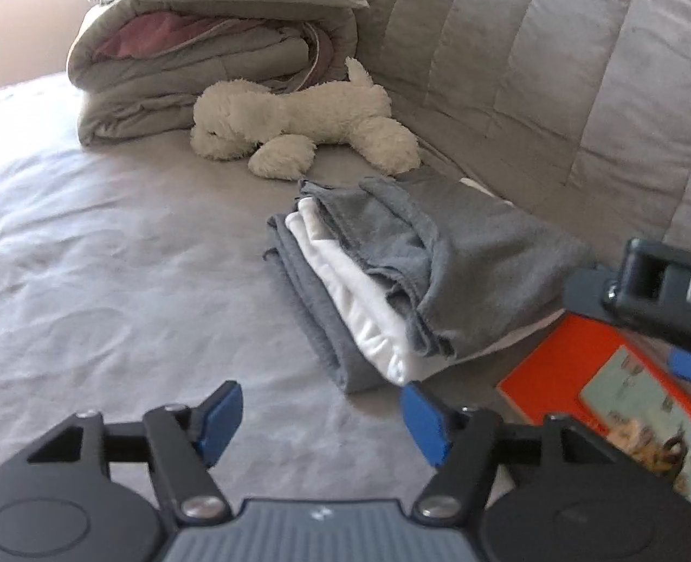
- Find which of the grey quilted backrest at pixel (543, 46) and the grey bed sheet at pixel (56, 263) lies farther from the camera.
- The grey quilted backrest
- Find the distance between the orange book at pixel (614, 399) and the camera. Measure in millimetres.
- 276 mm
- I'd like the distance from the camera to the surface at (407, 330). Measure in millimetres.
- 228 mm
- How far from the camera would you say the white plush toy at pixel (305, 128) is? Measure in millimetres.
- 517 mm
